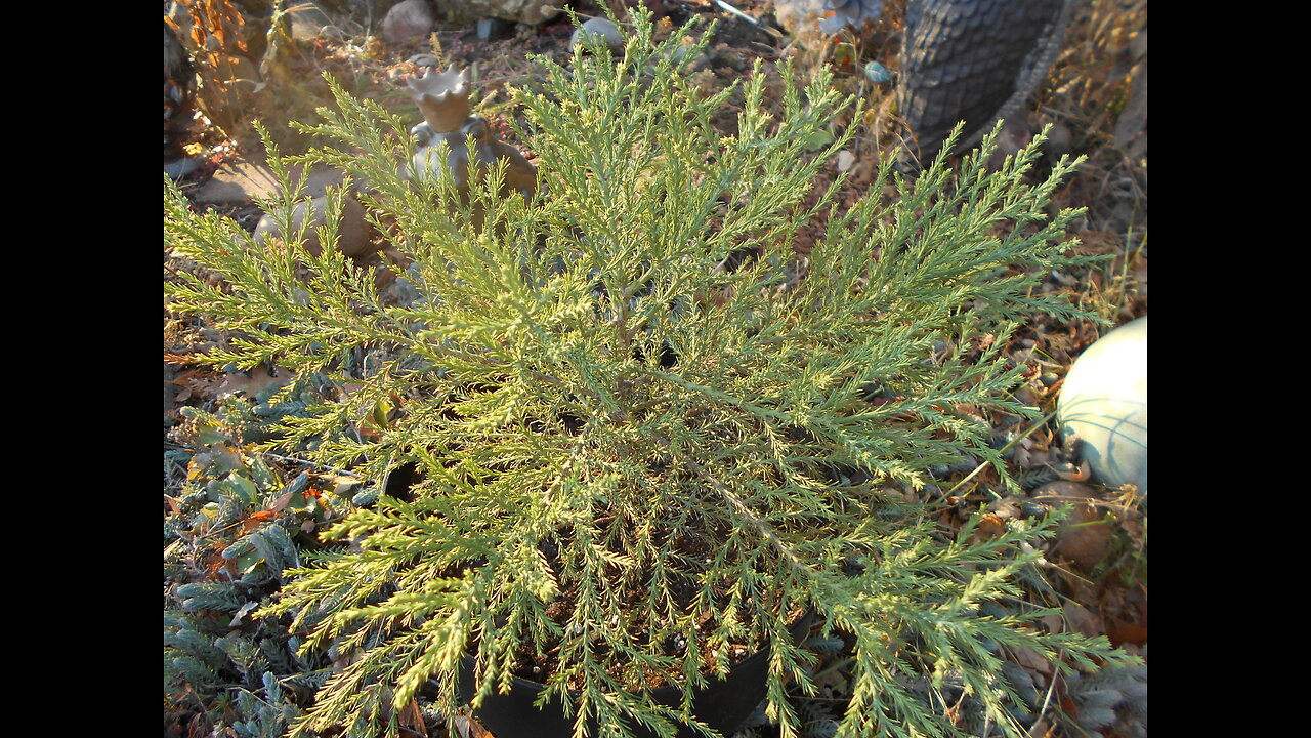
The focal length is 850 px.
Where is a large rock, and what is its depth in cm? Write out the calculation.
Location: (318, 217)
Edges: (258, 223), (373, 229)
Apparent size = sqrt((373 - 258)^2 + (229 - 223)^2) = 115 px
Real size ≈ 15.1 cm
Depth = focal length * real size / apparent size = 850 * 15.1 / 115 = 111.6 cm
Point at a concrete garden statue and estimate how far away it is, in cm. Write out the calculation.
Location: (458, 134)
Edges: (407, 82), (524, 197)
Apparent size = sqrt((524 - 407)^2 + (197 - 82)^2) = 164 px
Real size ≈ 21.1 cm
Depth = focal length * real size / apparent size = 850 * 21.1 / 164 = 109.4 cm
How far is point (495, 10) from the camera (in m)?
1.516
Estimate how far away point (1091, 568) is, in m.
0.894
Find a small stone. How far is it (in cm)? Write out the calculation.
Location: (1077, 524)
Edges: (1059, 481), (1095, 565)
Apparent size = sqrt((1095 - 1059)^2 + (565 - 481)^2) = 91 px
Real size ≈ 9.6 cm
Depth = focal length * real size / apparent size = 850 * 9.6 / 91 = 89.7 cm
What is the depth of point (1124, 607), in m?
0.870
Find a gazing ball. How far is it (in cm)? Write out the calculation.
Location: (1109, 406)
Edges: (1109, 485), (1110, 331)
Apparent size = sqrt((1110 - 1109)^2 + (485 - 331)^2) = 154 px
Real size ≈ 16.9 cm
Depth = focal length * real size / apparent size = 850 * 16.9 / 154 = 93.3 cm
